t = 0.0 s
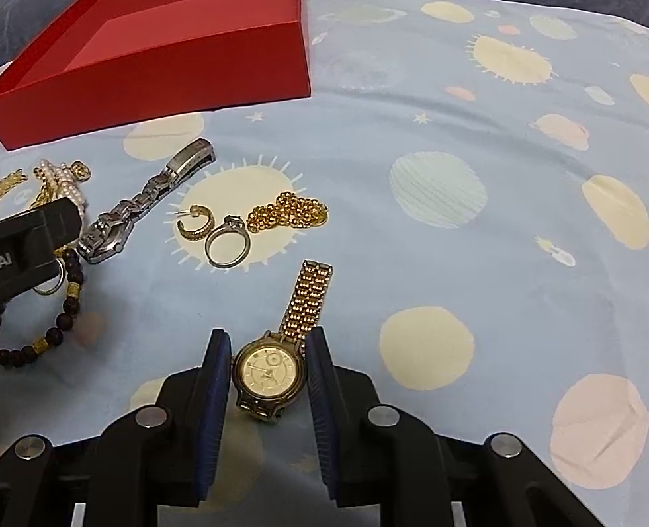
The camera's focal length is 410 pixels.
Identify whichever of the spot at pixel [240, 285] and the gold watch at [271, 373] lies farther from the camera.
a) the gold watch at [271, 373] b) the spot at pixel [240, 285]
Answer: b) the spot at pixel [240, 285]
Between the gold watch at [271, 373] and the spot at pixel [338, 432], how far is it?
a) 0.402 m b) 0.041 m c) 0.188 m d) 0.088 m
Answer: b) 0.041 m
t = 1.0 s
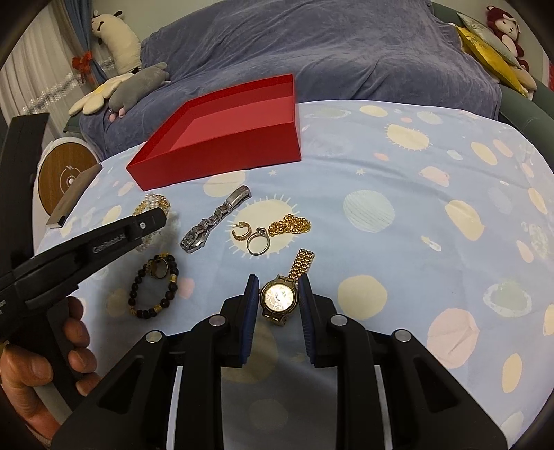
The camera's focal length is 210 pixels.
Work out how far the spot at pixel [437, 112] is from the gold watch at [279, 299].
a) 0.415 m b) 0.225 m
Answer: a) 0.415 m
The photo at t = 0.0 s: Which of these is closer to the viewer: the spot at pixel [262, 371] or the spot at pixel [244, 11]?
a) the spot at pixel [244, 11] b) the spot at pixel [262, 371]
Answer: b) the spot at pixel [262, 371]
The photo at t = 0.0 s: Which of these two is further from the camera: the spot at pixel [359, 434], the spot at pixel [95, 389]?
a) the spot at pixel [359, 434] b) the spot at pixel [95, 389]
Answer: b) the spot at pixel [95, 389]
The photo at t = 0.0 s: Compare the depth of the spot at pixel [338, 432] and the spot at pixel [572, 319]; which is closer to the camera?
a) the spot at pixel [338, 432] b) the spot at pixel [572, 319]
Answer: a) the spot at pixel [338, 432]
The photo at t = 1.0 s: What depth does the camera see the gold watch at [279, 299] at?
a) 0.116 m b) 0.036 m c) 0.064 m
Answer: a) 0.116 m
